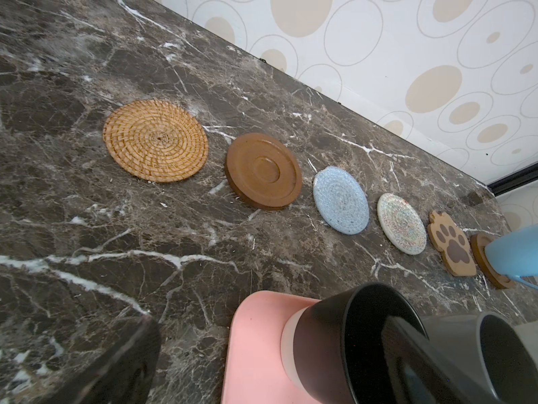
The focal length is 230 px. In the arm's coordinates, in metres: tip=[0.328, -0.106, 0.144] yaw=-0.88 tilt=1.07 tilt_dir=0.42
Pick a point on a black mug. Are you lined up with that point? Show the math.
Black mug: pixel (332, 345)
Where the gripper would land if lowered straight down: (202, 343)
Gap right in the image ~ 0.065 m
Gap up in the image ~ -0.003 m
Image right, in the arm's axes = (cos(yaw), sin(yaw)) = (cos(-0.88), sin(-0.88)) = (0.637, -0.771)
Image up, in the arm's axes = (-sin(yaw), cos(yaw)) = (0.771, 0.637)
Move = gap right * image right + gap up * image up = 0.065 * (0.637, -0.771) + (-0.003) * (0.771, 0.637) = (0.039, -0.052) m
Target = tip + move = (0.328, -0.106) + (0.039, -0.052) = (0.367, -0.158) m
Length of the move = sqrt(0.039**2 + (-0.052)**2) = 0.065 m
Lined up (within 0.02 m)? 0.065 >= 0.02, so no
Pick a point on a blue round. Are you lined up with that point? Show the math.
Blue round: pixel (339, 195)
Where the gripper would land if lowered straight down: (202, 343)
Gap right in the image ~ 0.178 m
Gap up in the image ~ 0.186 m
Image right, in the arm's axes = (cos(yaw), sin(yaw)) = (cos(-0.88), sin(-0.88)) = (0.637, -0.771)
Image up, in the arm's axes = (-sin(yaw), cos(yaw)) = (0.771, 0.637)
Move = gap right * image right + gap up * image up = 0.178 * (0.637, -0.771) + 0.186 * (0.771, 0.637) = (0.257, -0.019) m
Target = tip + move = (0.328, -0.106) + (0.257, -0.019) = (0.585, -0.125) m
Length of the move = sqrt(0.257**2 + (-0.019)**2) = 0.258 m
Lined up (within 0.02 m)? 0.258 >= 0.02, so no
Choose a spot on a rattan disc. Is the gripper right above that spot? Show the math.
Rattan disc: pixel (154, 138)
Where the gripper would land if lowered straight down: (202, 343)
Gap right in the image ~ -0.083 m
Gap up in the image ~ 0.187 m
Image right, in the arm's axes = (cos(yaw), sin(yaw)) = (cos(-0.88), sin(-0.88)) = (0.637, -0.771)
Image up, in the arm's axes = (-sin(yaw), cos(yaw)) = (0.771, 0.637)
Move = gap right * image right + gap up * image up = -0.083 * (0.637, -0.771) + 0.187 * (0.771, 0.637) = (0.091, 0.183) m
Target = tip + move = (0.328, -0.106) + (0.091, 0.183) = (0.419, 0.077) m
Length of the move = sqrt(0.091**2 + 0.183**2) = 0.204 m
Lined up (within 0.02 m)? 0.204 >= 0.02, so no
